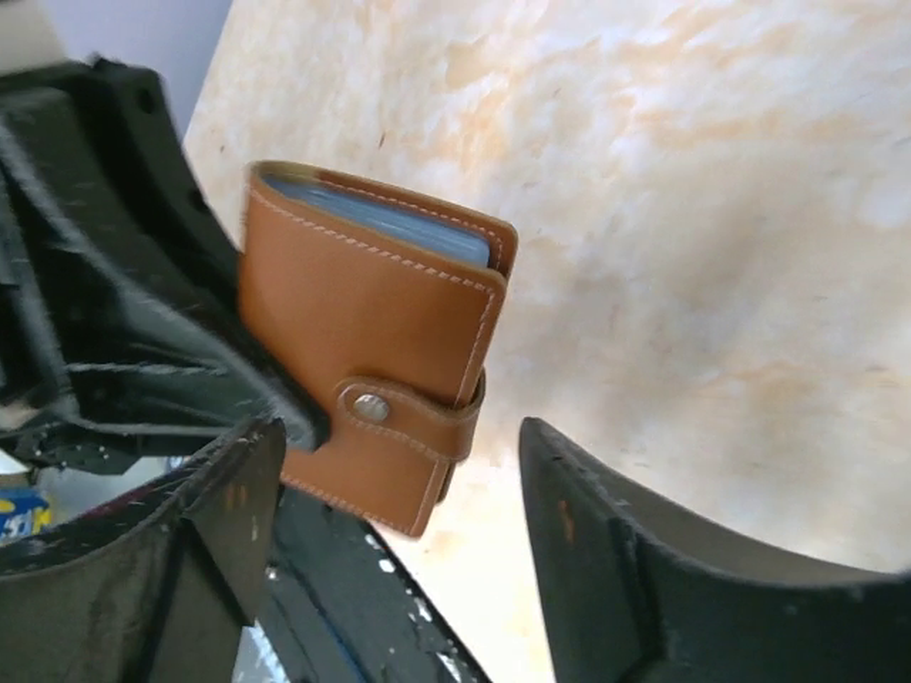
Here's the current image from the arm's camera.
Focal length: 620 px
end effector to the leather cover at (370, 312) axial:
2.9 centimeters
